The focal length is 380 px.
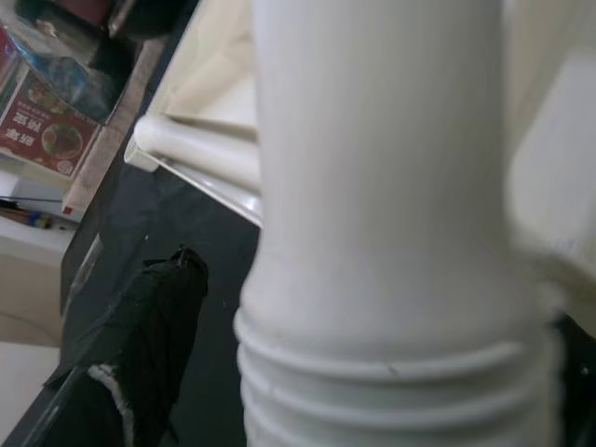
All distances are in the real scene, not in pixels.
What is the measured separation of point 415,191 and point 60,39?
1089 mm

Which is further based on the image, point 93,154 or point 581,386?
point 93,154

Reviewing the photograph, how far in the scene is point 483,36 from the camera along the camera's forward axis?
48mm

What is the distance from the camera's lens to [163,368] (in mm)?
72

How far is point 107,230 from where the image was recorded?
1.739 ft

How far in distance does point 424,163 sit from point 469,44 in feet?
0.05

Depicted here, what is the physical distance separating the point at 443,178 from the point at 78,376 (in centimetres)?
6.0

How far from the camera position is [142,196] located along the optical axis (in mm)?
466

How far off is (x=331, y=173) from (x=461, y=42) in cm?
2.2

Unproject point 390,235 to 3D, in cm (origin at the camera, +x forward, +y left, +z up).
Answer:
(4.9, -1.1, -0.1)

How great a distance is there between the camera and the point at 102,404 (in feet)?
0.19

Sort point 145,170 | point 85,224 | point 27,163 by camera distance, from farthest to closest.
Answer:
1. point 27,163
2. point 85,224
3. point 145,170

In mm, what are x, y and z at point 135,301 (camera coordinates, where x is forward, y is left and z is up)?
(71, 31, -14)

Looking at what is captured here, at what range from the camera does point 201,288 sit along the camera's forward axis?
0.329 feet

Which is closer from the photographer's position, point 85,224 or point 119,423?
point 119,423

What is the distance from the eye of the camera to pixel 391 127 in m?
0.04

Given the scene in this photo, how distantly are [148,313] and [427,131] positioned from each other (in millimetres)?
56

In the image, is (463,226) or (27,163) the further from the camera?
(27,163)

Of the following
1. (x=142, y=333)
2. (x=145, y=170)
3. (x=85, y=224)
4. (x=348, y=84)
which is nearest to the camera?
(x=348, y=84)

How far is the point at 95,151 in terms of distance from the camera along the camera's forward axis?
0.96m

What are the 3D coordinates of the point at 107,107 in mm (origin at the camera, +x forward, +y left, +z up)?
(930, 476, 286)

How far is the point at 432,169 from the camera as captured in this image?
0.05 meters

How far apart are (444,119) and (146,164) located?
484mm
